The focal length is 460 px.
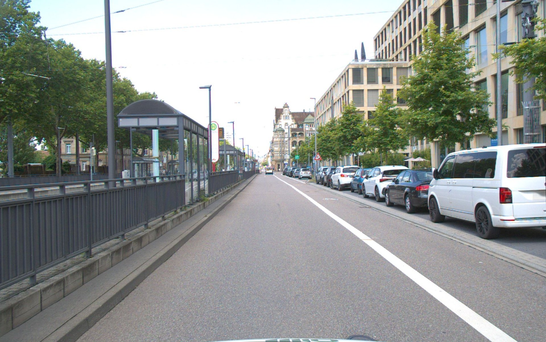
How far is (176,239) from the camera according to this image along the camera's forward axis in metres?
9.28

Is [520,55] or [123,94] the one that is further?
[123,94]

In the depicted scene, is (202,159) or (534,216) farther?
(202,159)

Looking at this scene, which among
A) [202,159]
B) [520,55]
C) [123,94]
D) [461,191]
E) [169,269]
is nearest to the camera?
[169,269]

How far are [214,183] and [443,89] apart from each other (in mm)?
12911

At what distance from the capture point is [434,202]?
43.4 feet

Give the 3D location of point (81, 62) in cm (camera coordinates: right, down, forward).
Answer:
(-2034, -1046, 4768)

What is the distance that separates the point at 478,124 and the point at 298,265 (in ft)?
61.8

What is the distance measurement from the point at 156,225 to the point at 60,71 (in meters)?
40.5

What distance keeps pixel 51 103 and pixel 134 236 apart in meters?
52.4

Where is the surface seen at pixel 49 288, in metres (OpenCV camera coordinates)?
(-2.27, 1.14, 4.59)

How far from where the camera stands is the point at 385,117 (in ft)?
117

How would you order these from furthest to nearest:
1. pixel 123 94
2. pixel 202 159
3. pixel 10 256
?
1. pixel 123 94
2. pixel 202 159
3. pixel 10 256

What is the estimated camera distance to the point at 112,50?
761 cm

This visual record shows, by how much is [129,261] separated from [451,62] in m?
20.5

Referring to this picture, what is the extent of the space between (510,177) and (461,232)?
7.11ft

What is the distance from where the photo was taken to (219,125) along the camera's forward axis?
23.3 meters

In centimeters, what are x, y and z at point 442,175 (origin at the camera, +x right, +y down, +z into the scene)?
(459, 18, 1279)

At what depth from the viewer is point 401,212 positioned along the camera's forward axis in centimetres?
1598

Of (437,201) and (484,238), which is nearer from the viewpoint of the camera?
(484,238)

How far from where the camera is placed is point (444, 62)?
2273 cm

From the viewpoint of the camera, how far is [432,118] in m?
22.2

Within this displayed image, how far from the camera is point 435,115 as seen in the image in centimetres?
2263
